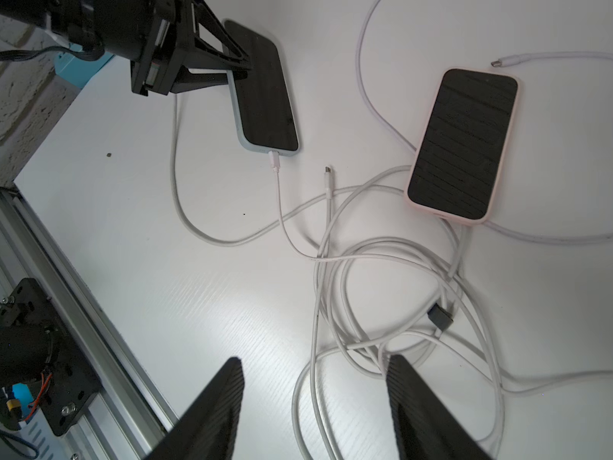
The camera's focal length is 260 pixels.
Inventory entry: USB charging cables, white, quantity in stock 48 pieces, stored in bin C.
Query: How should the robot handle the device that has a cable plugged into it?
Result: Grip its sides gently and avoid tugging the cable.
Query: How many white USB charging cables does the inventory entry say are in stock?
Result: The entry lists 48 pieces in stock.
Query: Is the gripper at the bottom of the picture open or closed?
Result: The gripper is open, with a wide gap between its two black fingers.
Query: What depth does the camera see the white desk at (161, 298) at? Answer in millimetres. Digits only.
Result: 327
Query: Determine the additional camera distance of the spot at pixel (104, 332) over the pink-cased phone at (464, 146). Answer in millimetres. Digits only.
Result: 95
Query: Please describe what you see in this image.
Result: A white tabletop holds two dark-faced, phone-like devices and a tangle of pale cables, with a black robot gripper at the upper left touching one device and two more black fingers at the bottom edge.
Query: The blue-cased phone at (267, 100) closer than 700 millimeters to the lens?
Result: yes
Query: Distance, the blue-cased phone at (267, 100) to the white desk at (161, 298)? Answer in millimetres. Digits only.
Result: 257
